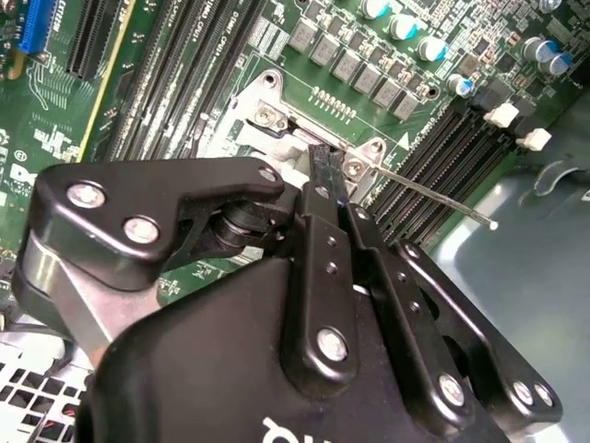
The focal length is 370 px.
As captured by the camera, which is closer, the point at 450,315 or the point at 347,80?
the point at 450,315

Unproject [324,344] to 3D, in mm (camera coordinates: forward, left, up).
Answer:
(66, -6, -22)

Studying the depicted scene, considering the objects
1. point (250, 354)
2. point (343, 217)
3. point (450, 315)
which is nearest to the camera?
point (250, 354)

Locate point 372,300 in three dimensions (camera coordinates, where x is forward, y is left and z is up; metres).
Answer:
(0.098, -0.021, -0.021)

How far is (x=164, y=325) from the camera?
0.061 metres

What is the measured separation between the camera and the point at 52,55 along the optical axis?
0.146 metres

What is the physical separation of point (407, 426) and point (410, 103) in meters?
0.125

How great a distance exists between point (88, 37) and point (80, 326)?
11.7cm

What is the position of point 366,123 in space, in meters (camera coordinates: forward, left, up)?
(0.163, -0.033, 0.043)

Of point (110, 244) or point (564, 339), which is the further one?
point (564, 339)

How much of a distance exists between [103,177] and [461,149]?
0.150 metres

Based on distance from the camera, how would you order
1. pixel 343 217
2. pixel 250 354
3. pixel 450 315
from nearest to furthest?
pixel 250 354 < pixel 450 315 < pixel 343 217

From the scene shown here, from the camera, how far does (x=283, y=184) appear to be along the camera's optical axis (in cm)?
12.3

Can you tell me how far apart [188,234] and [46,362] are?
9.18 inches

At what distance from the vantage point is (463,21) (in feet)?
0.469

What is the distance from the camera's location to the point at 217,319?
6.8 centimetres

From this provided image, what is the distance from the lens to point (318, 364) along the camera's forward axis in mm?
62

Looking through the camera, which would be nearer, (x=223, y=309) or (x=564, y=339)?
(x=223, y=309)

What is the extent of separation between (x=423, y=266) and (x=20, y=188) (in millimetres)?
186

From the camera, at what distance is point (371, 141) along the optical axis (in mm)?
166

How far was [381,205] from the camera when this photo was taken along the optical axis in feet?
0.596

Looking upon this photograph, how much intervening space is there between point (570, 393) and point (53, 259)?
0.151 m

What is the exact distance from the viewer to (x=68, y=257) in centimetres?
6.9
